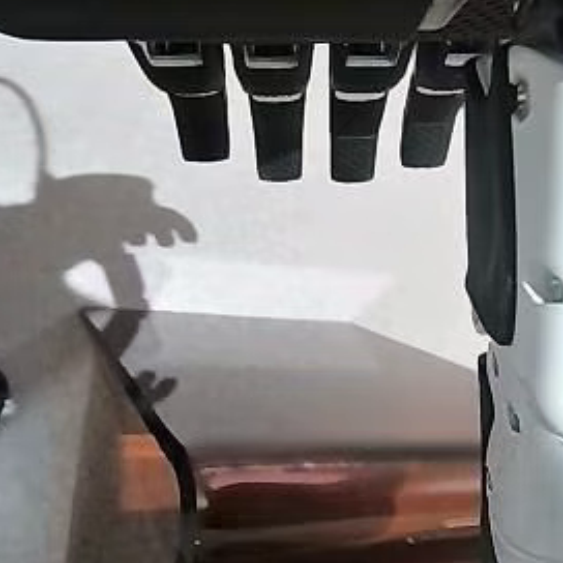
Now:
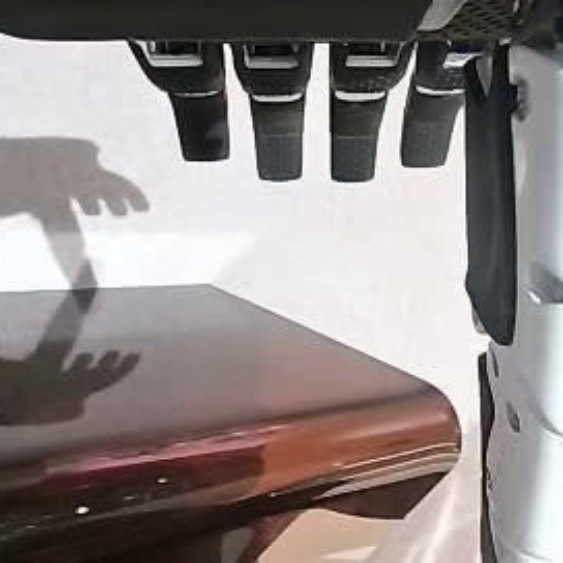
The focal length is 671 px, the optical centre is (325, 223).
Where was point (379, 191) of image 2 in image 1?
hidden
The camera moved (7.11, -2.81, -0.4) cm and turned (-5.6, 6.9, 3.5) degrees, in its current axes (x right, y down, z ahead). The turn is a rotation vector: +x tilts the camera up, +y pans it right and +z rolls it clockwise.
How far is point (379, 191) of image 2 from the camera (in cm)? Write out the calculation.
Same point in image 1: hidden, so can't triangulate
Estimated depth ≈ 81.8 cm
